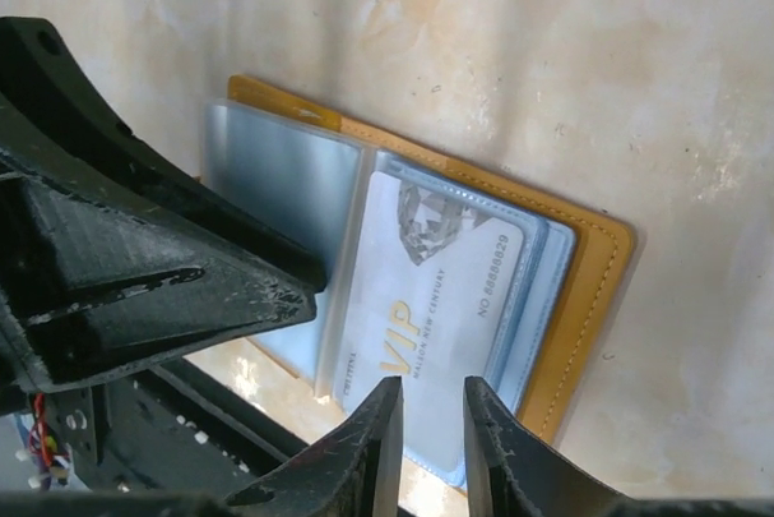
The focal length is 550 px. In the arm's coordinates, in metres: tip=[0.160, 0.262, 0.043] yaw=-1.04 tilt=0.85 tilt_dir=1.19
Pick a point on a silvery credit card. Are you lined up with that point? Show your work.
Silvery credit card: at (438, 249)
Where the gripper would land, going straight down: (478, 363)
Error right in the picture ≈ -0.015 m
Error up in the picture ≈ 0.033 m
Picture right, in the arm's axes = (cos(yaw), sin(yaw)) = (cos(-1.04), sin(-1.04)) = (0.506, -0.862)
Picture up, in the arm's axes = (-sin(yaw), cos(yaw)) = (0.862, 0.506)
Move = error right * picture right + error up * picture up = -0.015 * (0.506, -0.862) + 0.033 * (0.862, 0.506) = (0.021, 0.030) m
Target = tip + move = (0.160, 0.262) + (0.021, 0.030) = (0.181, 0.292) m
Length of the move = sqrt(0.021^2 + 0.030^2) = 0.037 m
Lined up (within 0.02 m)? 0.037 >= 0.02, so no
